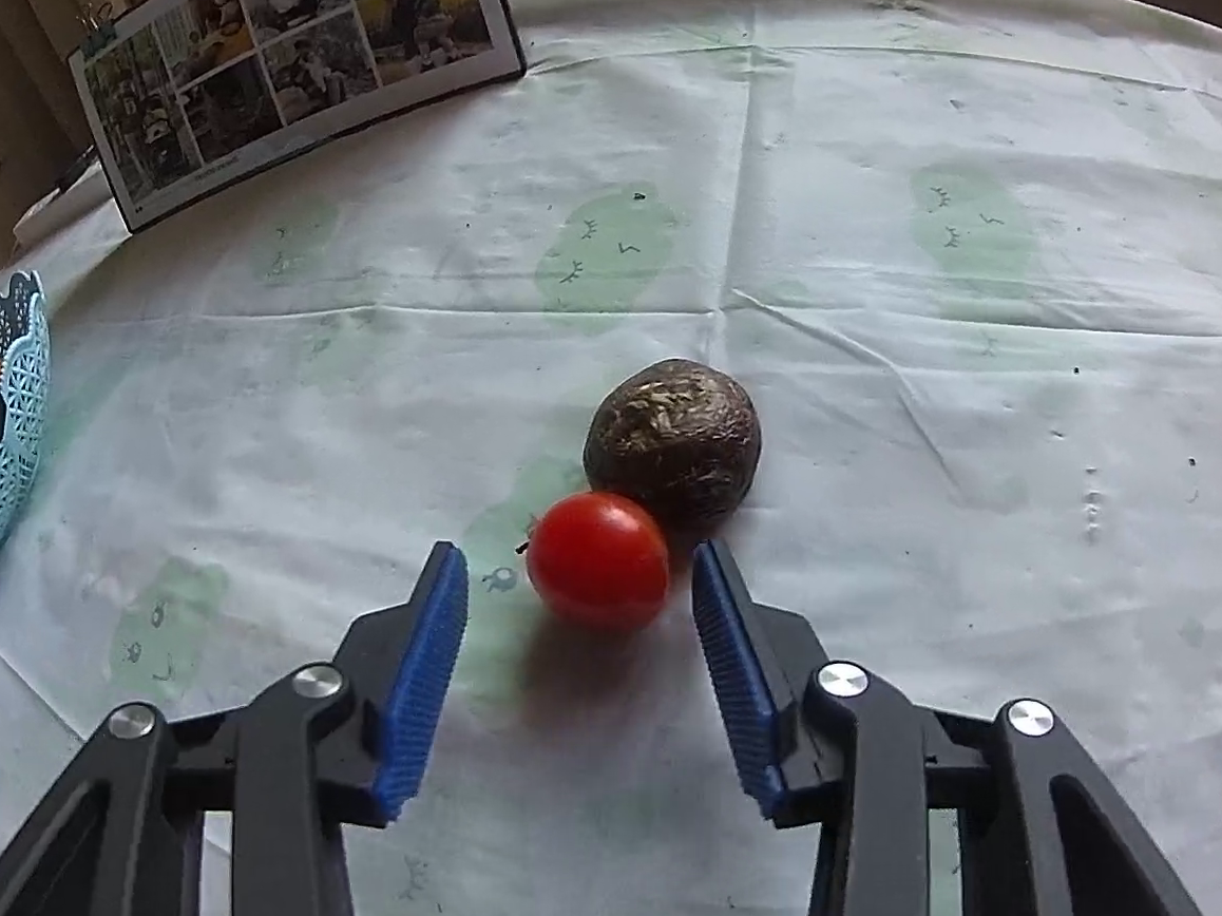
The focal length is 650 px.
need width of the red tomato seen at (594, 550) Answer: My estimate is 2.7 cm.
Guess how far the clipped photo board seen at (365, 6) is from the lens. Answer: It's 30.4 cm away.
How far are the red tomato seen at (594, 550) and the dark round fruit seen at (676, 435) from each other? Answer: It's about 3.0 cm.
